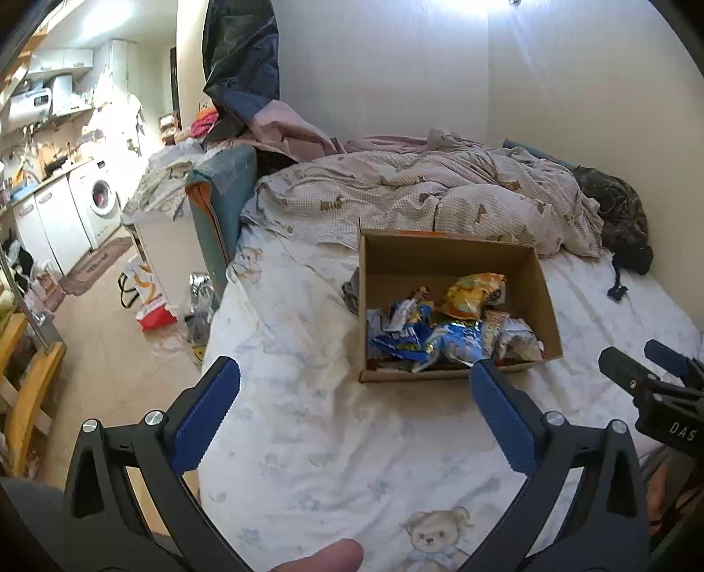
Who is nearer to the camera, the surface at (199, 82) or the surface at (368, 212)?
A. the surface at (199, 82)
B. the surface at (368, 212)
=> B. the surface at (368, 212)
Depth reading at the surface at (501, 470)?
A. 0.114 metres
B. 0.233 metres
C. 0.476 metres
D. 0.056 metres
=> B. 0.233 metres
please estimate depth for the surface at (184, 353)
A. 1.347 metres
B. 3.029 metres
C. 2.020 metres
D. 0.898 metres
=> D. 0.898 metres
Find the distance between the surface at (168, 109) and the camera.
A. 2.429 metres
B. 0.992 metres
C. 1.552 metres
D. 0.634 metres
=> A. 2.429 metres
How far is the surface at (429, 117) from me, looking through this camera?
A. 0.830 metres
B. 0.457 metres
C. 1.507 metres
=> C. 1.507 metres
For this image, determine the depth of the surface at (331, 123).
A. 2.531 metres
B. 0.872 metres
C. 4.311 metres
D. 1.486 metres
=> D. 1.486 metres
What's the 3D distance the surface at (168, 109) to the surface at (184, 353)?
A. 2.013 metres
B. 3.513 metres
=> B. 3.513 metres
